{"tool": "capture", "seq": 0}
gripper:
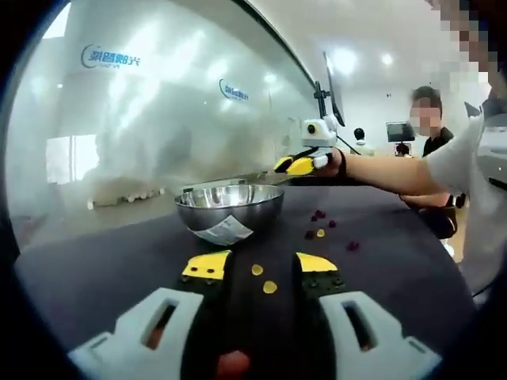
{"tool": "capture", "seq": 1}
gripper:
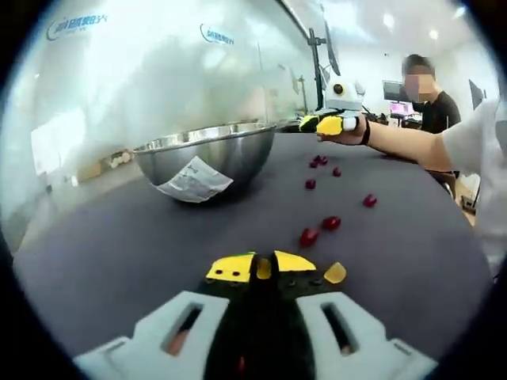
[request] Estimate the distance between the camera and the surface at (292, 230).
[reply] 6.0 inches
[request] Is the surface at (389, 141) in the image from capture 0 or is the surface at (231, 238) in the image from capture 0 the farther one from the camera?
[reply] the surface at (389, 141) in the image from capture 0
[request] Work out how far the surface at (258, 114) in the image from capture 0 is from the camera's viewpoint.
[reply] 41.3 inches
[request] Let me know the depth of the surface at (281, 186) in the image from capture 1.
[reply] 9.7 inches
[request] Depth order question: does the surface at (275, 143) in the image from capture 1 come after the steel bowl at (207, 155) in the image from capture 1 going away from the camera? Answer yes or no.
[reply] yes
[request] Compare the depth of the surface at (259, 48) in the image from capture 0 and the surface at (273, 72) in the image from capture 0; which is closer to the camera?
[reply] the surface at (259, 48) in the image from capture 0
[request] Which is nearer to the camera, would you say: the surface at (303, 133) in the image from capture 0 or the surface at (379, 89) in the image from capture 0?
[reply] the surface at (303, 133) in the image from capture 0
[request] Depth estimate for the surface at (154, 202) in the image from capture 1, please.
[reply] 9.1 inches
